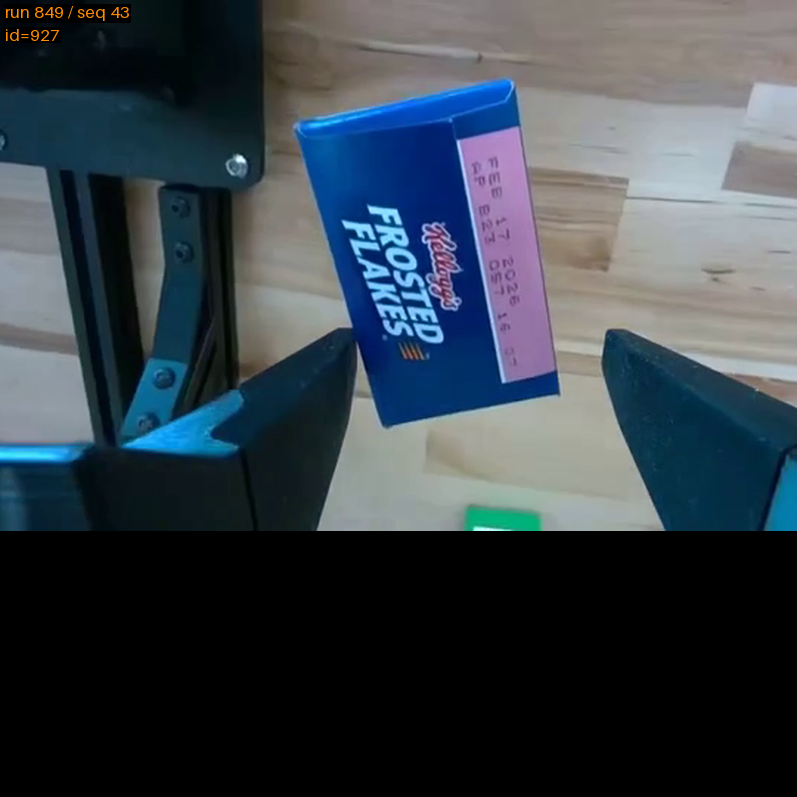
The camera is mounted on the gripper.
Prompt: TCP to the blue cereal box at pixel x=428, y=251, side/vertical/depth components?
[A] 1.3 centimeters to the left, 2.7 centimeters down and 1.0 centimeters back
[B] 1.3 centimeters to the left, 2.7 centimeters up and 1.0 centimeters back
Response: B

